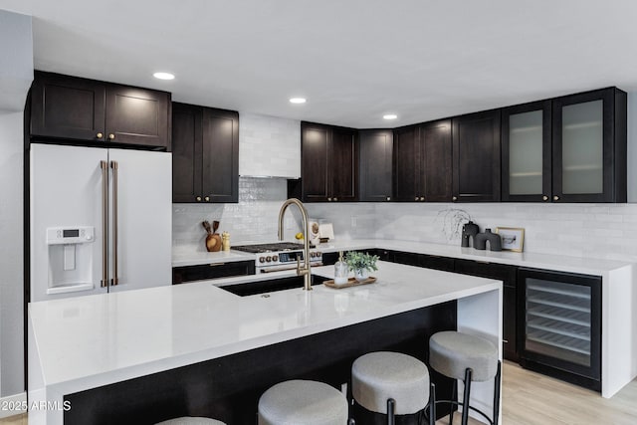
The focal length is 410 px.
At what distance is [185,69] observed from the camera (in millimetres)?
2945

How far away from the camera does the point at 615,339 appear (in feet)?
10.4

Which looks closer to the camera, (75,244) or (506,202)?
(75,244)

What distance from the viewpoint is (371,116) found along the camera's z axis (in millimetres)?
4586

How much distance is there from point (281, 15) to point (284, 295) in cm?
144

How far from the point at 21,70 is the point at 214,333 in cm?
173

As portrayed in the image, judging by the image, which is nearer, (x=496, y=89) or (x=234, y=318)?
(x=234, y=318)

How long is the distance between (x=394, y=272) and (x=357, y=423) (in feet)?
3.18

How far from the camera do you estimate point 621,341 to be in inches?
128

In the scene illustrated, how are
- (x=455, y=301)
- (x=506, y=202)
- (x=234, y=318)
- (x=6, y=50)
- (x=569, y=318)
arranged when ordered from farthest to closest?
(x=506, y=202) → (x=569, y=318) → (x=455, y=301) → (x=6, y=50) → (x=234, y=318)

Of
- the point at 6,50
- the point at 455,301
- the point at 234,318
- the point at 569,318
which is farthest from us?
the point at 569,318

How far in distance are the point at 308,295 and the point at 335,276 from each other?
260 mm

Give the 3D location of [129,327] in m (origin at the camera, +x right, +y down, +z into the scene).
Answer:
(-0.74, 0.45, 1.62)

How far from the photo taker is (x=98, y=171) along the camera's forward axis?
9.92ft

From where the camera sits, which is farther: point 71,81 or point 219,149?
point 219,149

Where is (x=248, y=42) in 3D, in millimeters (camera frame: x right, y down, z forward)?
(-418, -1015, 2457)

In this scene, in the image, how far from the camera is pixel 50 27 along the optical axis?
2229 mm

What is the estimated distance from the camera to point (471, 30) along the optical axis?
7.49 ft

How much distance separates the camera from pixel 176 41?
2.44 meters

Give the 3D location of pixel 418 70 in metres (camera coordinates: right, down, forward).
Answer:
(0.72, -1.03, 2.98)

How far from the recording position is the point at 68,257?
294 centimetres

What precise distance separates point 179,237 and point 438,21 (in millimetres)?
3168

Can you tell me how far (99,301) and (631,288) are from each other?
12.9ft
